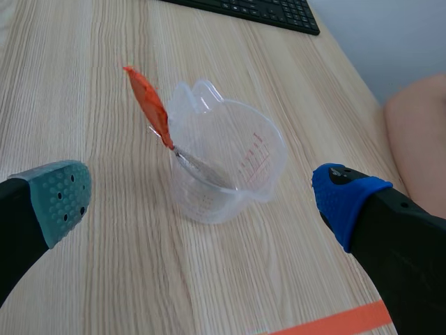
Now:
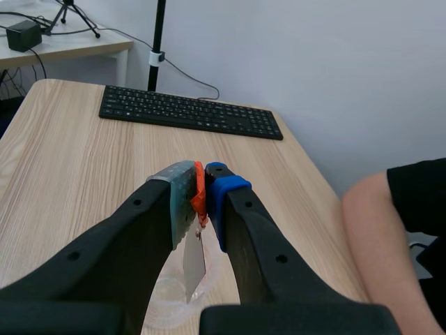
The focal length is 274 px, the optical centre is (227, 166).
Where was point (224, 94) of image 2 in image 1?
out of view
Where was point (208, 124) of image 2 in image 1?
[235, 8]
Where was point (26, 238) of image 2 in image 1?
[39, 121]
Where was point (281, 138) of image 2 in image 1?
[317, 33]
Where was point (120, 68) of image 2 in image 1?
out of view
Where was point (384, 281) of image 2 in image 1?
[434, 188]
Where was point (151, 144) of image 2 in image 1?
[171, 26]
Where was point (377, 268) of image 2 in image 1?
[427, 175]
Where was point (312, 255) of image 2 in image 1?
[355, 159]
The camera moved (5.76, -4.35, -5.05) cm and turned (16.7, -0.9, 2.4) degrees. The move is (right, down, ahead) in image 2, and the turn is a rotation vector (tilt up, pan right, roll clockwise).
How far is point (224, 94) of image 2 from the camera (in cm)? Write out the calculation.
In image 1: out of view, so can't triangulate
Estimated depth ≈ 85.0 cm
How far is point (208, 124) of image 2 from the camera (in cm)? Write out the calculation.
In image 1: (235, 8)
Lens distortion: small
Corrected for the turn = (235, 8) rotated by (-16.7, 0.9, -2.4) degrees = (234, 101)
Shift in x = 234 - 208 = 26 px
Pixels from centre = 234 - 227 = 7 px
Depth = (focal length · move right - pixels from centre · move ahead) / shift = (274 · 5.76 - 7 · (-5.05)) / 26 = (1578.24 - (-35.35)) / 26 = 1613.59 / 26 = 62.1 cm
